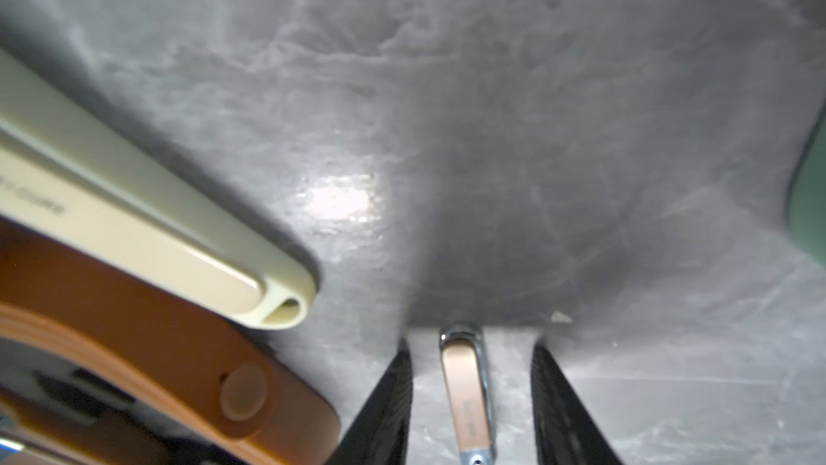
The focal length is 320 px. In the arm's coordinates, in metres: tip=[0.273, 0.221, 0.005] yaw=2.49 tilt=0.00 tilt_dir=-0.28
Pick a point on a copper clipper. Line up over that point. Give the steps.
Copper clipper: pixel (467, 393)
Where the gripper would land: (456, 372)
Gap right in the image ≈ 0.003 m
Gap up in the image ≈ -0.003 m
Image right, in the arm's axes = (cos(yaw), sin(yaw)) = (cos(2.49), sin(2.49)) = (-0.795, 0.606)
Image up, in the arm's axes = (-sin(yaw), cos(yaw)) = (-0.606, -0.795)
Move = gap right × image right + gap up × image up = 0.003 × (-0.795, 0.606) + (-0.003) × (-0.606, -0.795) = (-0.001, 0.004) m
New position = tip + move = (0.273, 0.221) + (-0.001, 0.004) = (0.272, 0.225) m
Length of the move = √((-0.001)² + 0.004²) = 0.004 m
Lined up to begin with (within 0.02 m)? 0.004 < 0.02, so yes
